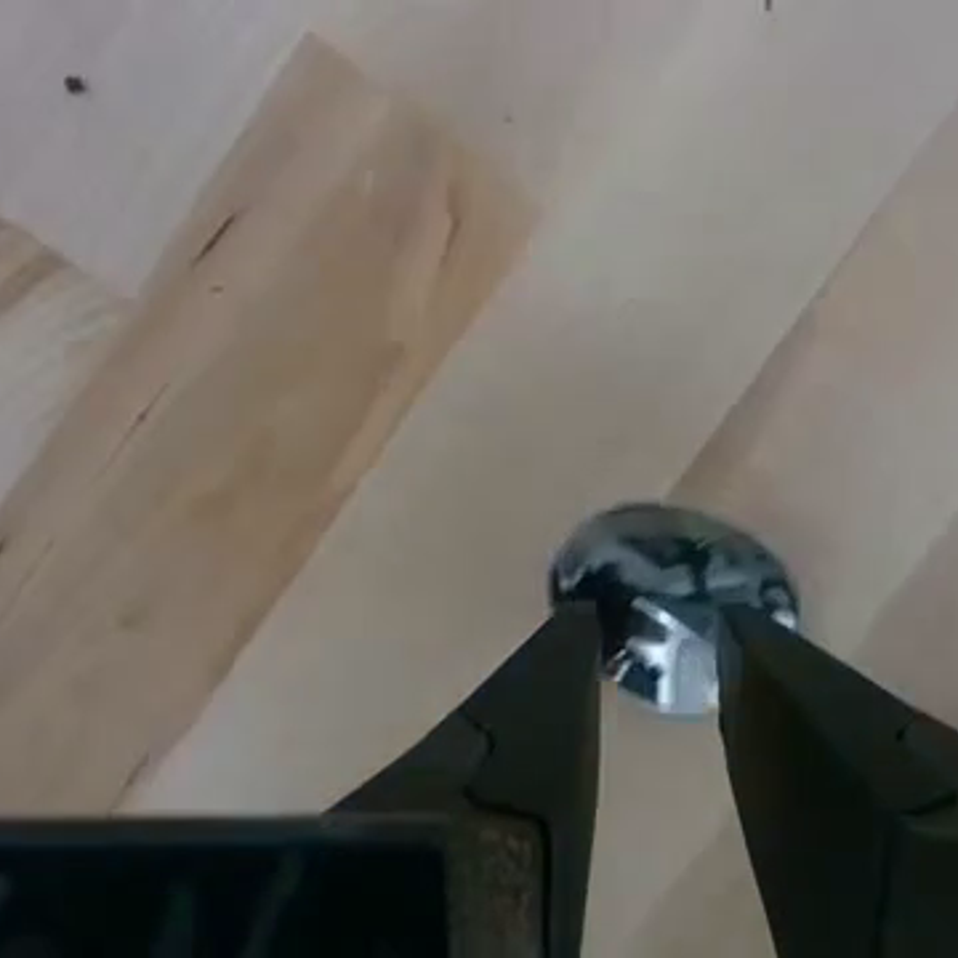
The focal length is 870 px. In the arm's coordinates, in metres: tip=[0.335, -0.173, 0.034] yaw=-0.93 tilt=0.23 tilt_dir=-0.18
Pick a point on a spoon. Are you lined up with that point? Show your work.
Spoon: pixel (655, 592)
Spot straight below the gripper: (613, 569)
Gap right in the image: about 0.007 m
Gap up in the image: about -0.004 m
Image right, in the arm's axes = (cos(yaw), sin(yaw)) = (cos(-0.93), sin(-0.93)) = (0.598, -0.802)
Image up, in the arm's axes = (-sin(yaw), cos(yaw)) = (0.802, 0.598)
Move = gap right * image right + gap up * image up = 0.007 * (0.598, -0.802) + (-0.004) * (0.802, 0.598) = (0.001, -0.008) m
Target = tip + move = (0.335, -0.173) + (0.001, -0.008) = (0.336, -0.181) m
Distance to move = sqrt(0.001^2 + (-0.008)^2) = 0.008 m
Lined up (within 0.02 m)? 0.008 < 0.02, so yes
